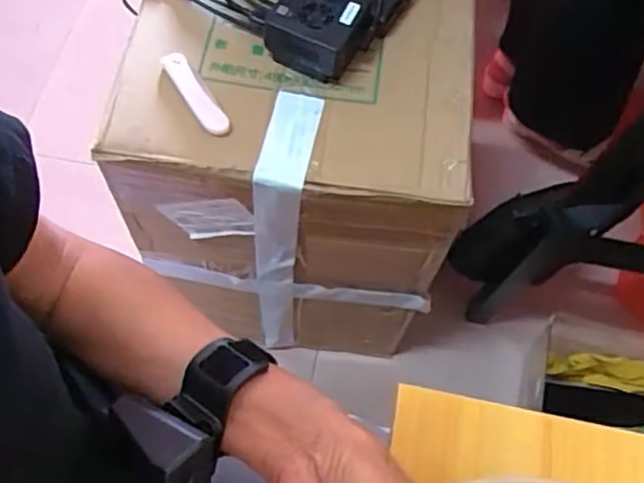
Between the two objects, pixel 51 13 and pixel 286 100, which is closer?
pixel 286 100

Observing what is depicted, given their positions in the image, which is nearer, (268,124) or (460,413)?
(460,413)

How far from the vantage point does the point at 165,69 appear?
0.576 m

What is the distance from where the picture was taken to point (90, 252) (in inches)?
15.20

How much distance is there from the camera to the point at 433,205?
0.558 m

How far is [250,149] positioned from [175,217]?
0.133 m

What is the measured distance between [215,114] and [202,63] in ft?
0.189

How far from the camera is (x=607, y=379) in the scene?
0.922 m

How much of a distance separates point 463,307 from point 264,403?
0.734 metres

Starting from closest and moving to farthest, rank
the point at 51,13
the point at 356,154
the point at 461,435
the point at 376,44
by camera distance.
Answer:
the point at 461,435 < the point at 356,154 < the point at 376,44 < the point at 51,13

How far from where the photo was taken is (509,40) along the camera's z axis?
43.93 inches

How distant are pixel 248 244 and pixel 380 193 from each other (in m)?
0.188

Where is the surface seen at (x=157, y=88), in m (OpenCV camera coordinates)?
(-0.151, -0.141, 0.579)

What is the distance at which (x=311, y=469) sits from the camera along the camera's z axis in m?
0.310

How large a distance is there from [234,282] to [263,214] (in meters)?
0.175

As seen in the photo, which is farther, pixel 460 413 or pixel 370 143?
pixel 370 143

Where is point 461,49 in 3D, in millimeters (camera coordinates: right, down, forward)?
(132, -182, 614)

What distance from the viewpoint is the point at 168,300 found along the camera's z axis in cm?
37.1

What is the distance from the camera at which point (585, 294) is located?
1028mm

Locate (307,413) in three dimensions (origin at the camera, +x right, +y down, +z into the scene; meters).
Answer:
(-0.008, 0.087, 0.323)

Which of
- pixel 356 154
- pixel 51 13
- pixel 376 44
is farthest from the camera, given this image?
pixel 51 13

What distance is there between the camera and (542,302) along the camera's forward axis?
98.1 centimetres

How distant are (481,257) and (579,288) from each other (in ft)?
0.966
